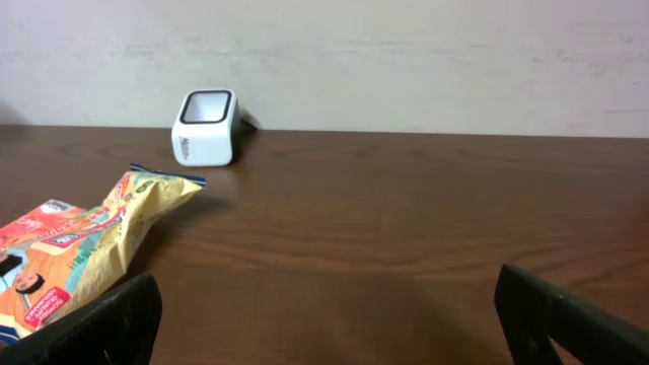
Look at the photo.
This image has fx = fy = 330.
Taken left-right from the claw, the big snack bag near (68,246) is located 21.6 centimeters left.
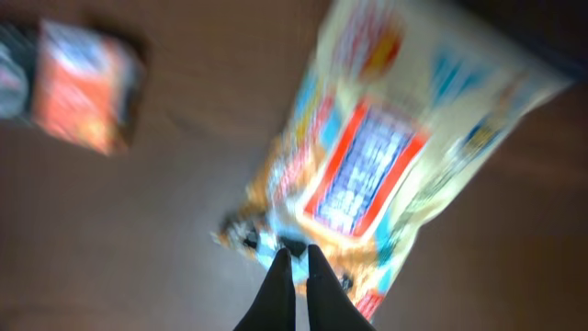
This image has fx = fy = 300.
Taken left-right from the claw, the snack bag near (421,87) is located 8.2 centimeters right.
